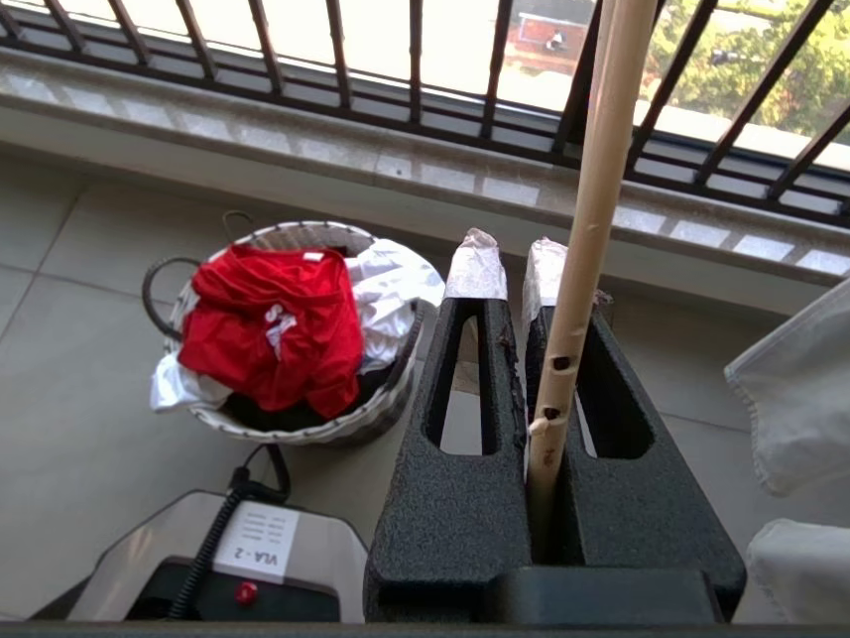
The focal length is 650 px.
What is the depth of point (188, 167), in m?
1.299
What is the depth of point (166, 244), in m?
1.387
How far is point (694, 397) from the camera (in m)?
1.301
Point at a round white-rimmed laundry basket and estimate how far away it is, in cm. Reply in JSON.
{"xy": [361, 426], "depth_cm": 99.1}
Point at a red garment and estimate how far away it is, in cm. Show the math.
Pixel: (273, 292)
Edge pixels: (185, 317), (362, 338)
Size in the image = √((362 − 185)² + (338 − 317)²) = 178 px
Real size ≈ 26.9 cm
Depth = focal length × real size / size in the image = 650 × 26.9 / 178 = 98.2 cm
